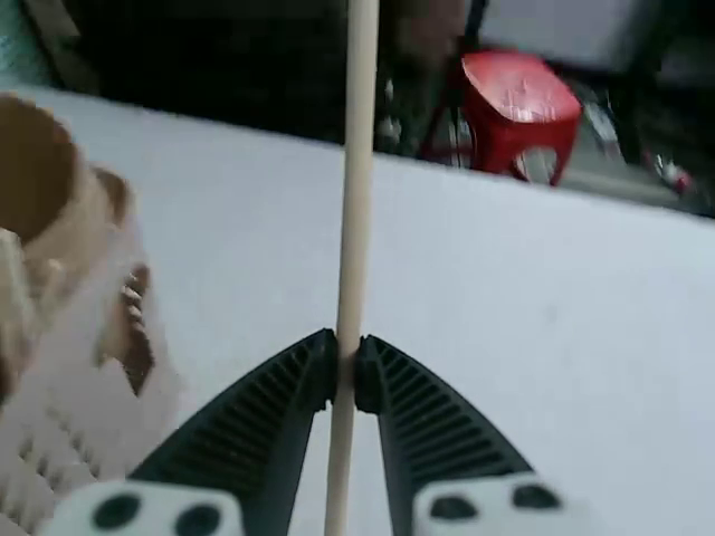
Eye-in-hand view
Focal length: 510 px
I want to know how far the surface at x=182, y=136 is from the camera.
19.5 inches
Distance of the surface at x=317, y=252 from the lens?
16.6 inches
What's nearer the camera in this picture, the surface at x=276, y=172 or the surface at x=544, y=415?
The surface at x=544, y=415
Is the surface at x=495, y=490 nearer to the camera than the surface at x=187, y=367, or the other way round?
The surface at x=495, y=490
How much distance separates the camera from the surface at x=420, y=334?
15.2 inches
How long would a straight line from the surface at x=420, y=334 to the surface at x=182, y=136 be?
11.8 inches
